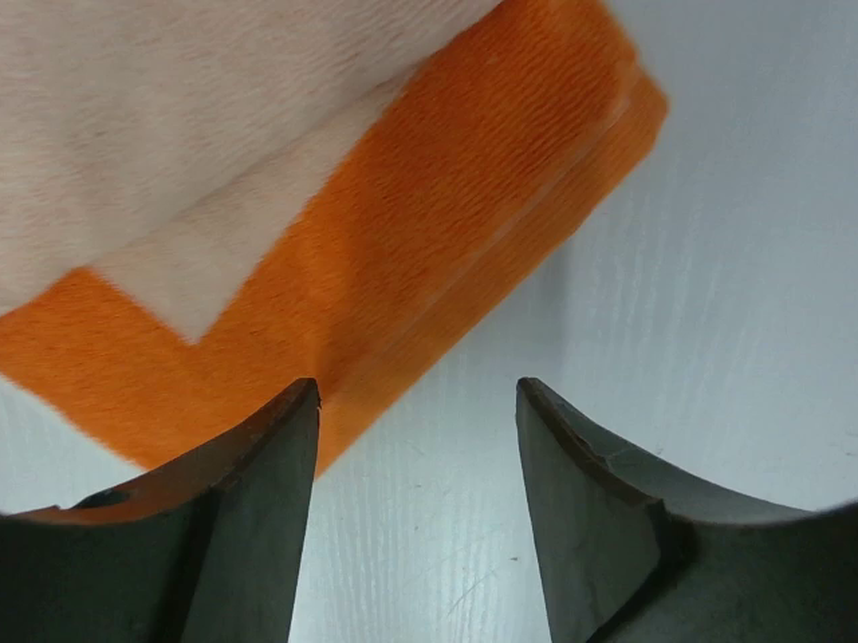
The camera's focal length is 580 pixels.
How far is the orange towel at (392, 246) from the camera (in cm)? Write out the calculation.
Real size ≈ 18.5 cm
Opposite edges: (91, 434), (654, 85)
Size in the image = √((654 - 91)² + (434 - 85)²) = 662 px
Depth = focal length × real size / size in the image = 580 × 18.5 / 662 = 16.2 cm
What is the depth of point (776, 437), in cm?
18.1
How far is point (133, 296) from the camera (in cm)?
15.9
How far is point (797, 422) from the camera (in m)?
0.179
